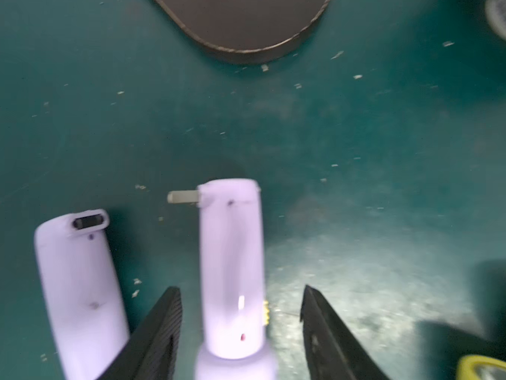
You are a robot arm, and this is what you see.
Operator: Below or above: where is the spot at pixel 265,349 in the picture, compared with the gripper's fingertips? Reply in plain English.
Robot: The spot at pixel 265,349 appears below the gripper's fingertips in the picture.
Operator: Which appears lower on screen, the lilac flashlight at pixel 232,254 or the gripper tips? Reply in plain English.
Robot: The gripper tips are lower in the 2D image.
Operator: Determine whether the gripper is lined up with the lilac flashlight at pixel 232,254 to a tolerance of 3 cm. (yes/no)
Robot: yes
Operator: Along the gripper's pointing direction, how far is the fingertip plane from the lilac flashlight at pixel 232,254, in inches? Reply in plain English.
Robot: Along where the gripper points, the separation between its tips and the lilac flashlight at pixel 232,254 is 1.4 in.
